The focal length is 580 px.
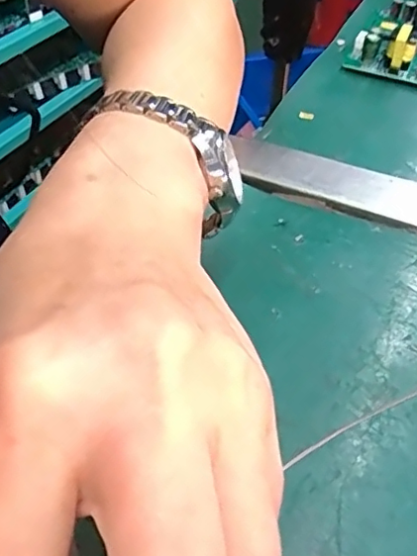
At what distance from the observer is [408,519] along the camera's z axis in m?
0.181

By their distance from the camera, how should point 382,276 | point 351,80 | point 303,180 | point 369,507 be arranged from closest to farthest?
point 369,507, point 382,276, point 303,180, point 351,80

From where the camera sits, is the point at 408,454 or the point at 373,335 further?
the point at 373,335

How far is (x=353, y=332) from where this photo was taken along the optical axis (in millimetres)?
231

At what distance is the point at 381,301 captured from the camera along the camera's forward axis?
0.245 metres

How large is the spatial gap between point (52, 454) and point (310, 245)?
193 mm

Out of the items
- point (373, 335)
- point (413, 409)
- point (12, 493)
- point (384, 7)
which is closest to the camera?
point (12, 493)

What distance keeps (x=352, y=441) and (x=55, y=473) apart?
12.8 cm

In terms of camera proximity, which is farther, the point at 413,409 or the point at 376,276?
the point at 376,276

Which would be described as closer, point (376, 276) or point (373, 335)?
point (373, 335)

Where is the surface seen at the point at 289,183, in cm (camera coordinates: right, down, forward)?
(4.1, -4.8, 29.0)

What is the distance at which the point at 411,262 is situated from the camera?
0.260m

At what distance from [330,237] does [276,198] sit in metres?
0.036

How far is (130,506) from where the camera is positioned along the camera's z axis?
9.2 cm

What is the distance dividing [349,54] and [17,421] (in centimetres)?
36.6

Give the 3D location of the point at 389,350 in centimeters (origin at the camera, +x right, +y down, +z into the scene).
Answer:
(7.1, 2.9, 22.4)

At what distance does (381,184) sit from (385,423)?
0.136 m

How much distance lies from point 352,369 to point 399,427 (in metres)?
0.028

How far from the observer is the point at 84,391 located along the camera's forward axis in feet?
0.319

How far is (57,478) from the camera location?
9.6 centimetres

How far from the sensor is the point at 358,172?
0.294 metres

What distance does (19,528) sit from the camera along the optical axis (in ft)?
0.312

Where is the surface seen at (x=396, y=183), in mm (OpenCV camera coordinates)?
(96, -48, 289)
